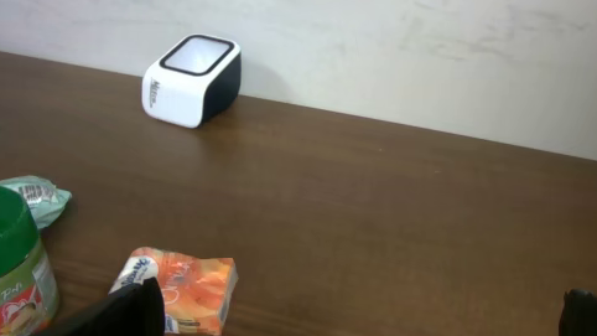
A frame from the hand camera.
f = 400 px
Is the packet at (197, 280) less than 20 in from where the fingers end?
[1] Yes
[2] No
[1] Yes
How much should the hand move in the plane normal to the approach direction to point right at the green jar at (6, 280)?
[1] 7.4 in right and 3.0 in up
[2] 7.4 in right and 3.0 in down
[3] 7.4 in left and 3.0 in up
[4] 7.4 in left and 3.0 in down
[4] 7.4 in left and 3.0 in down
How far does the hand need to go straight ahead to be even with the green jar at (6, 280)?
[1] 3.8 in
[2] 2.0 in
[1] 3.8 in
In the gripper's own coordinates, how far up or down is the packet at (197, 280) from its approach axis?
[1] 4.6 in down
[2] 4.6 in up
[1] 4.6 in down
